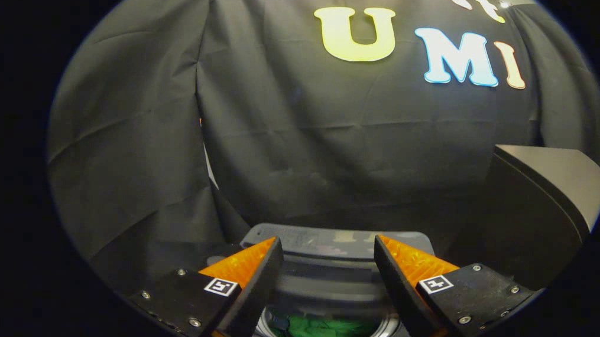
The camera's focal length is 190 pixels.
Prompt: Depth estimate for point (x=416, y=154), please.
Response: Roughly 65.3 cm.

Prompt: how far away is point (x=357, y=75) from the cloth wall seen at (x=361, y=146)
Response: They're about 30.4 cm apart.

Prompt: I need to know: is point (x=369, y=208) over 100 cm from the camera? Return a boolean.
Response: false

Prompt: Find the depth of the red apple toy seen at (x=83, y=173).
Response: No red apple toy in view, so I can't say.

